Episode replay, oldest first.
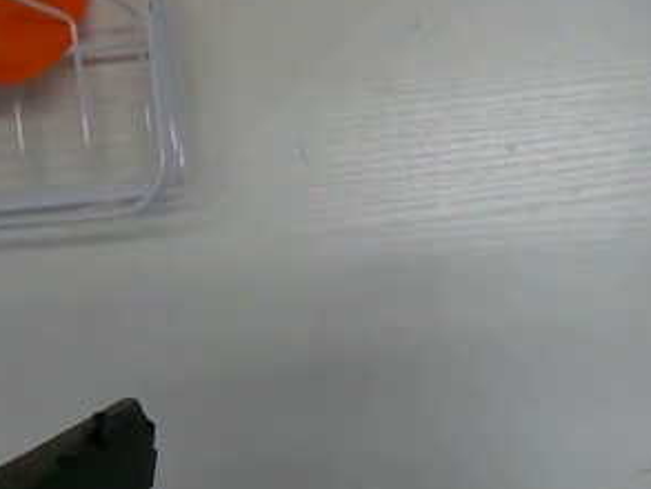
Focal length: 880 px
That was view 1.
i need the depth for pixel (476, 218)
Depth: 42.4cm.
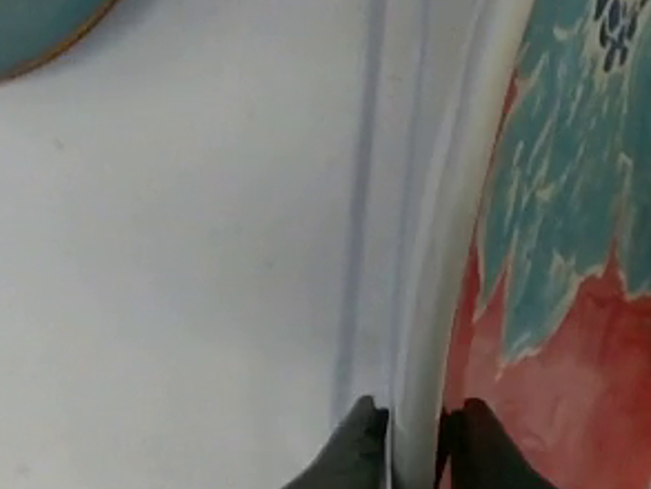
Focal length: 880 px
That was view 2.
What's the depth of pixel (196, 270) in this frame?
About 35.9cm.
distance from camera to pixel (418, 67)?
Looks like 31.3cm.
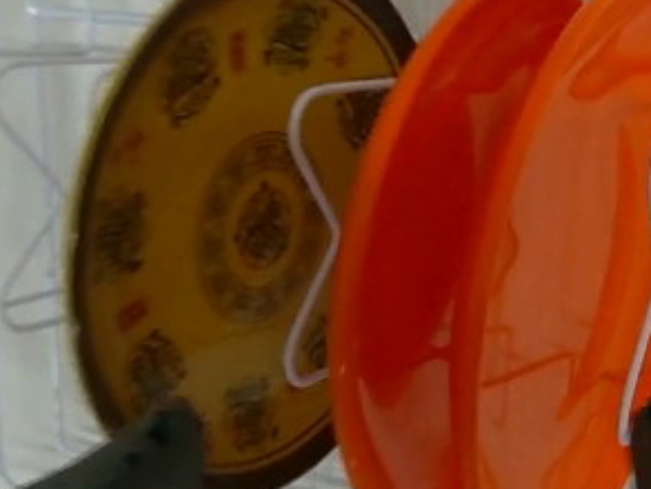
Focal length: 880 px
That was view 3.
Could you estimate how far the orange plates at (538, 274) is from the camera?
I'd say 18.0cm.
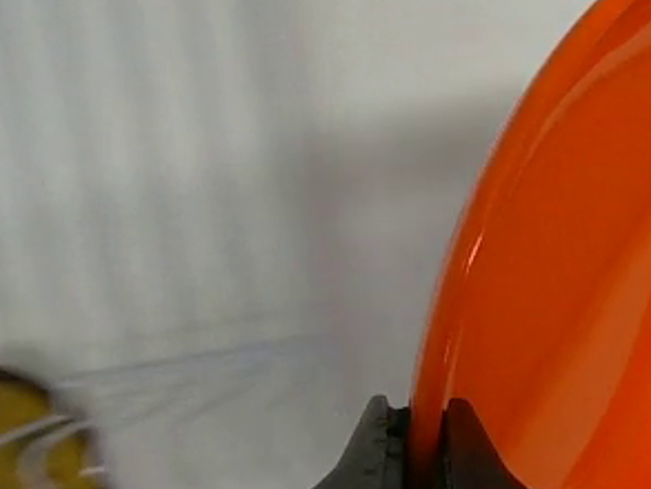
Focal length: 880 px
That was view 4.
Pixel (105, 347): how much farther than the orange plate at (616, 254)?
About 25.6cm further away.
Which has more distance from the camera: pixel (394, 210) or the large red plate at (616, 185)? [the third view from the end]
Looks like pixel (394, 210).
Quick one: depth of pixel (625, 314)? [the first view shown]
Estimated at 42.0cm.
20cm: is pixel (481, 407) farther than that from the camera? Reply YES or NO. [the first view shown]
YES.
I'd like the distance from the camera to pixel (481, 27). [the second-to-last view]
About 18.6cm.
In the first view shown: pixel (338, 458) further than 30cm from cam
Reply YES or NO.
YES.
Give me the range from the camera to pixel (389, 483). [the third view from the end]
About 12.0cm from the camera.
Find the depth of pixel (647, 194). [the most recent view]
About 17.9cm from the camera.
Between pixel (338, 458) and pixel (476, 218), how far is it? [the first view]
Roughly 13.7cm.
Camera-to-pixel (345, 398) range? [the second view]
34.8cm, roughly.
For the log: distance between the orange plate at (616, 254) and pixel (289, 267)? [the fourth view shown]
About 25.0cm apart.
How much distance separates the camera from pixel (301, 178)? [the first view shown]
I'd say 43.0cm.
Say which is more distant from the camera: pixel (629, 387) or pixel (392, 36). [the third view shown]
Pixel (392, 36) is more distant.
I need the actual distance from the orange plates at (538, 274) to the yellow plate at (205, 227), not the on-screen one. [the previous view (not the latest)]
roughly 9.3cm
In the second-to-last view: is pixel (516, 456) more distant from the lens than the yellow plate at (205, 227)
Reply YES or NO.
NO.
